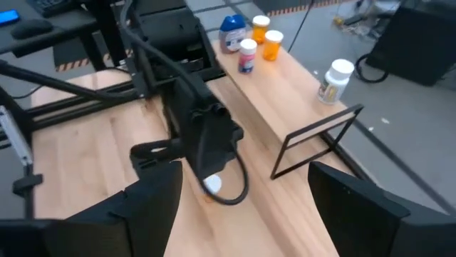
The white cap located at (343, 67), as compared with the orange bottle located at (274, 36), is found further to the right in the image.
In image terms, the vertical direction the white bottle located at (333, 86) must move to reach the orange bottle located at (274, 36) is up.
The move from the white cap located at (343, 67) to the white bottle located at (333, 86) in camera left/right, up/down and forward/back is 0.01 m to the left, 0.04 m down and 0.02 m forward.
